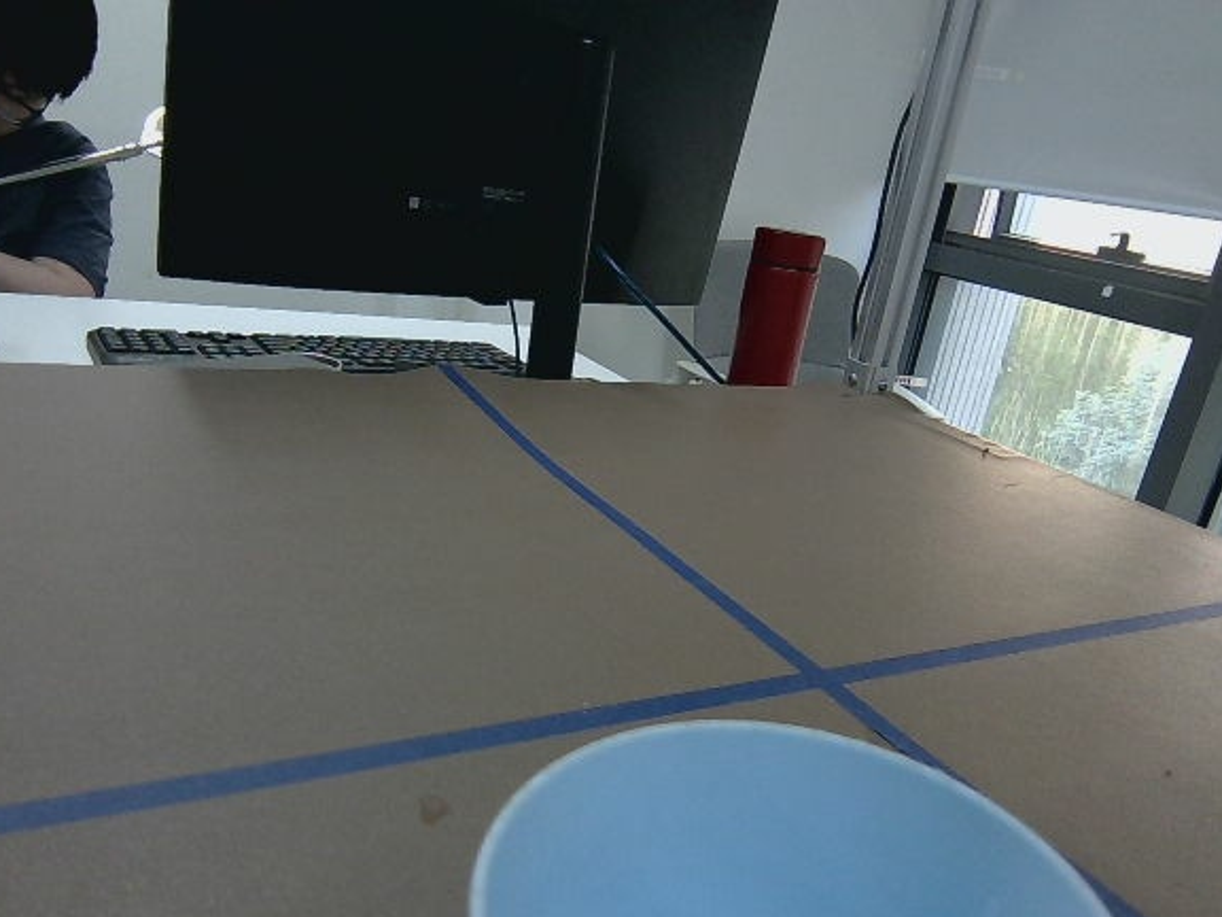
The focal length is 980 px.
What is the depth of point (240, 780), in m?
0.25
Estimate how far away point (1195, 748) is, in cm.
35.2
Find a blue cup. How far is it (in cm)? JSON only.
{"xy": [921, 913], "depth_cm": 15.3}
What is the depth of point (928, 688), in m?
0.36
